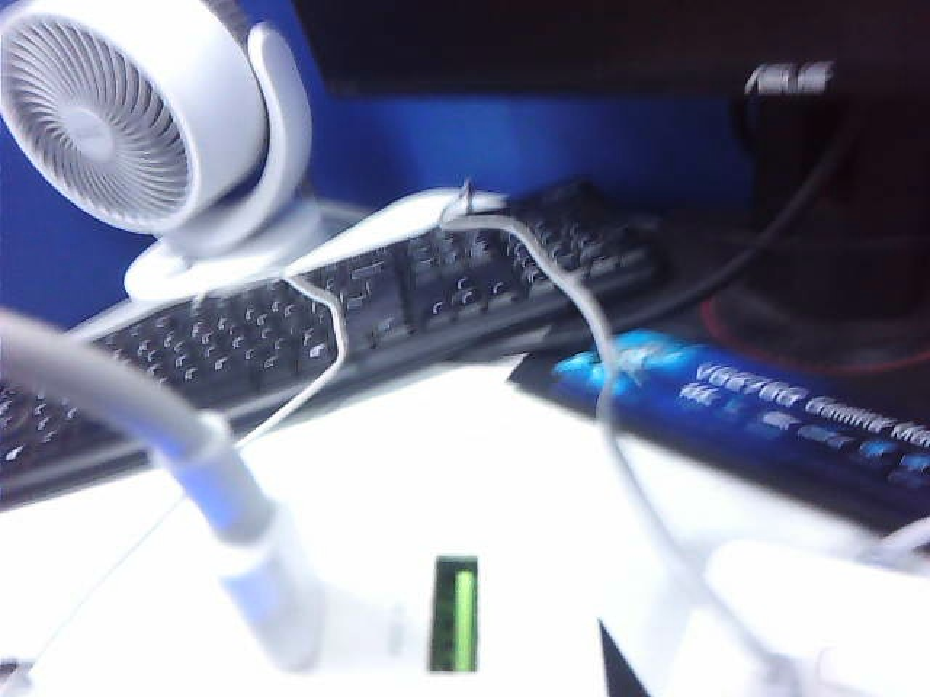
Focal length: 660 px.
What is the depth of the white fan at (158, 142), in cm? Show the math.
Real span ~ 24.1 cm
Edge pixels: (28, 156), (310, 126)
Apparent span = sqrt((310 - 28)**2 + (156 - 126)**2) = 284 px
Depth = focal length * real span / apparent span = 660 * 24.1 / 284 = 56.0 cm
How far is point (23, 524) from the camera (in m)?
0.38
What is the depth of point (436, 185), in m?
0.63
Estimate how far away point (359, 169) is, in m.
0.70
